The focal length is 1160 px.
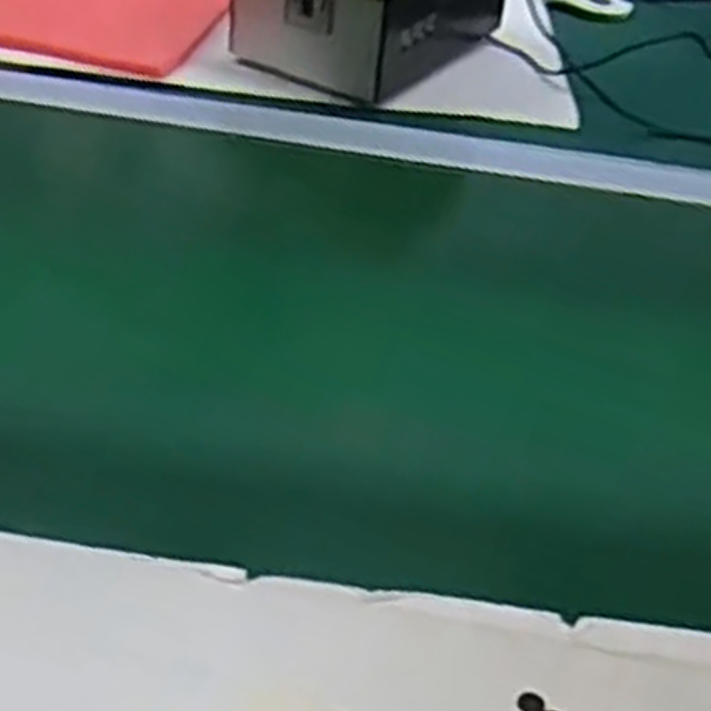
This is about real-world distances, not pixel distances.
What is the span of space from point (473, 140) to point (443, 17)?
9.0cm

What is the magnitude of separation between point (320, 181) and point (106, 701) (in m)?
0.91

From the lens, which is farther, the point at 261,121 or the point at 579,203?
the point at 579,203

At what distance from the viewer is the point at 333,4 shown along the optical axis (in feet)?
2.50

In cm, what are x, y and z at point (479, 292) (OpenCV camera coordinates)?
(13.4, -6.8, 126.6)

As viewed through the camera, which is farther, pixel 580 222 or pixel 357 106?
pixel 580 222

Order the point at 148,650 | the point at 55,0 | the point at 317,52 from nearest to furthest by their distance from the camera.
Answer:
the point at 148,650 → the point at 317,52 → the point at 55,0

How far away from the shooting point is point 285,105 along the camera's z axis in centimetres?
80.1

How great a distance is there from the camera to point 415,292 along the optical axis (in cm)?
127.8

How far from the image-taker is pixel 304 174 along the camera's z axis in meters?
1.24

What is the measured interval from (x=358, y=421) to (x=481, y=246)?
0.24 metres

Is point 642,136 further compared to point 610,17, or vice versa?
point 610,17

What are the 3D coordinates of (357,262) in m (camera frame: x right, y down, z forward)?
(0.002, -0.102, 1.279)

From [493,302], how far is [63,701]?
3.051 ft

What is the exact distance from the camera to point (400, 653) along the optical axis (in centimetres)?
41.6

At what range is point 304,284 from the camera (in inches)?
50.45

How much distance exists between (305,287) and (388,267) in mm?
94

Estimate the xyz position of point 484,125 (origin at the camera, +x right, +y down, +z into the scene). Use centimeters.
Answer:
(8.8, -15.7, 80.2)

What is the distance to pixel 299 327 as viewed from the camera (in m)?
1.29

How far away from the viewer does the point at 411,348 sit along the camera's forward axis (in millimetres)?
1291

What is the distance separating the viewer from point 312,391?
1.31 meters

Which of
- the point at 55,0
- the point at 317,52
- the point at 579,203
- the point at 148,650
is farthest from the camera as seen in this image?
the point at 579,203

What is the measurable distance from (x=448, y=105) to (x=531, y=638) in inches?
18.44
